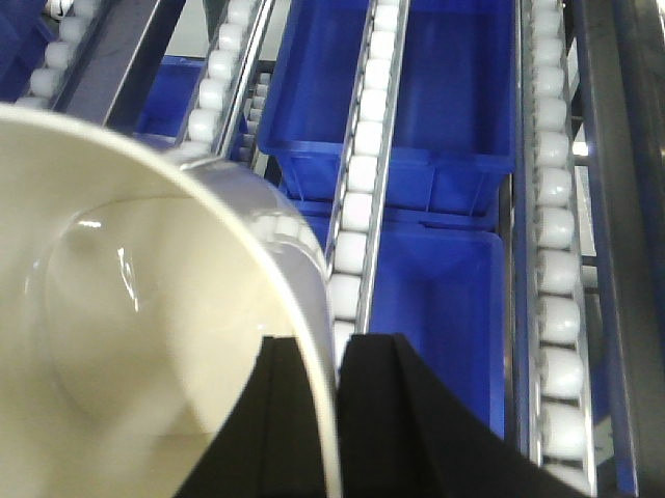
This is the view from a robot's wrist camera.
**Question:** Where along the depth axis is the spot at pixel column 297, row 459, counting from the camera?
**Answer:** 7.6 cm.

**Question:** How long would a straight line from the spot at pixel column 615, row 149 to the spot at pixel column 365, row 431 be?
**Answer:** 42.4 cm.

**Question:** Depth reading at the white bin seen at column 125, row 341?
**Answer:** 17.6 cm.

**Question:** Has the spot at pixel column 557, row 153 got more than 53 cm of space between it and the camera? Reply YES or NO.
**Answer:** NO.

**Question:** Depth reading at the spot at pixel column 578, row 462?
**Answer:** 31.4 cm.

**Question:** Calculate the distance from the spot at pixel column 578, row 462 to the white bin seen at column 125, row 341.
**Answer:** 27.7 cm.

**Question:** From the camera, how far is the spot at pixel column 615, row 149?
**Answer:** 42.8 cm.

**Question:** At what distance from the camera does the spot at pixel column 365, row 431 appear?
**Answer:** 8.4 cm.

